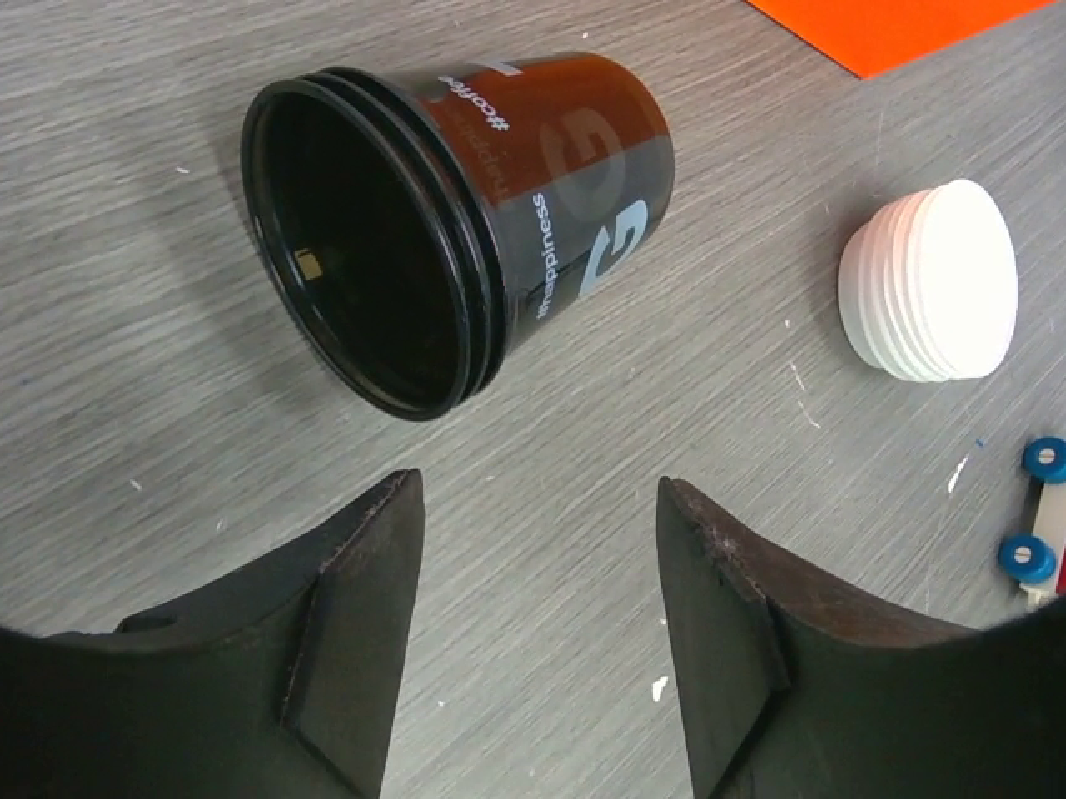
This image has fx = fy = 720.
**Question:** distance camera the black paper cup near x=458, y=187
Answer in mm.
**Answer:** The black paper cup near x=458, y=187 lies at roughly 153mm from the camera.

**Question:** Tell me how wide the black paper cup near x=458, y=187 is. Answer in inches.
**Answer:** The breadth of the black paper cup near x=458, y=187 is about 3.0in.

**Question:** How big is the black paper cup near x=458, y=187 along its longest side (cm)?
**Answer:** The span of the black paper cup near x=458, y=187 along its longest direction is 11.0cm.

